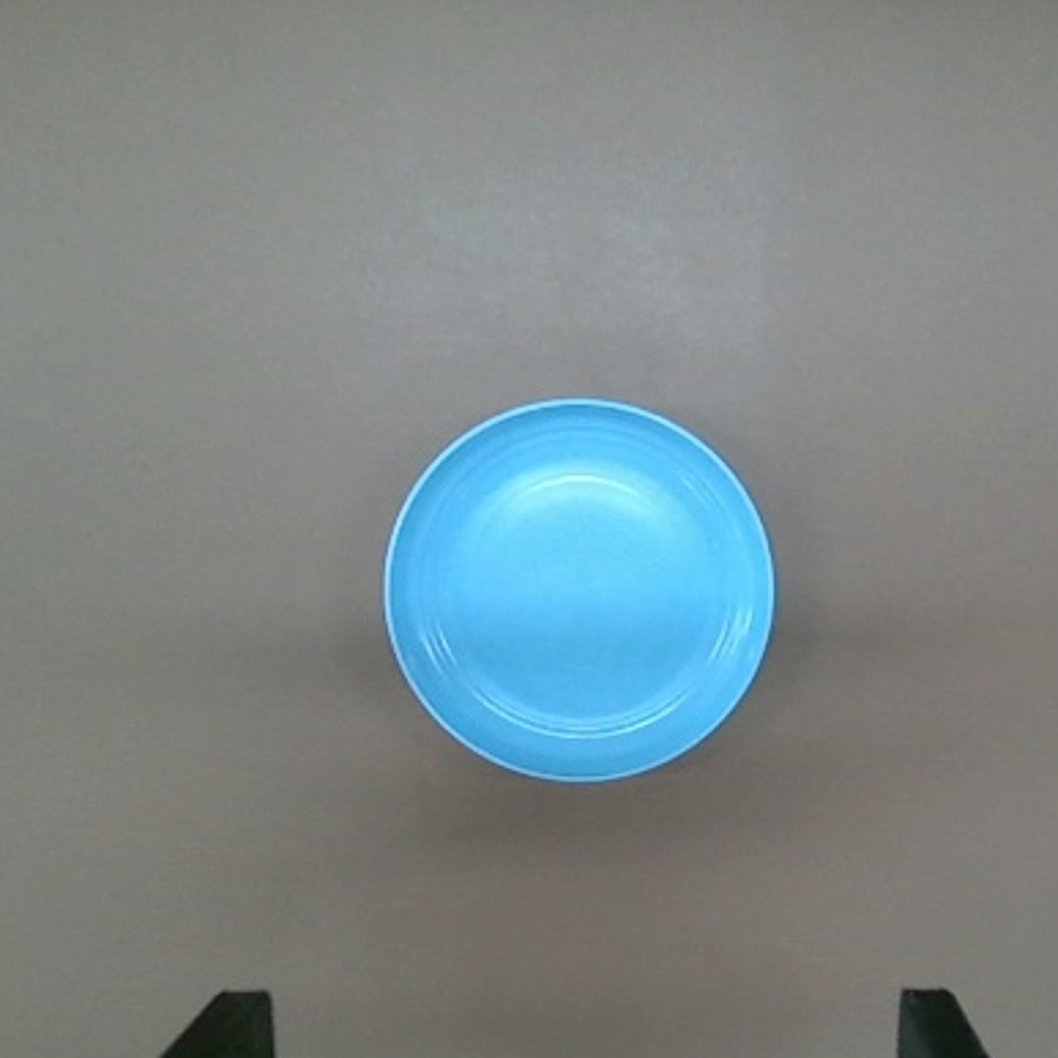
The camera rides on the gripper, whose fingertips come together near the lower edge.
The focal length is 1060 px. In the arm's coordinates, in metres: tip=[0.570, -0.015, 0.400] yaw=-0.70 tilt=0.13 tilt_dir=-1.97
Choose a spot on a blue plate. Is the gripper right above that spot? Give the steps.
Blue plate: pixel (578, 559)
Where the gripper would land: (607, 573)
Gap right in the image ≈ -0.016 m
Gap up in the image ≈ 0.008 m
Image right, in the arm's axes = (cos(yaw), sin(yaw)) = (cos(-0.70), sin(-0.70)) = (0.765, -0.644)
Image up, in the arm's axes = (-sin(yaw), cos(yaw)) = (0.644, 0.765)
Move = gap right * image right + gap up * image up = -0.016 * (0.765, -0.644) + 0.008 * (0.644, 0.765) = (-0.007, 0.016) m
Goal = tip + move = (0.570, -0.015) + (-0.007, 0.016) = (0.563, 0.001) m
Distance to move = sqrt((-0.007)^2 + 0.016^2) = 0.017 m
Lined up (within 0.02 m)? 0.017 < 0.02, so yes
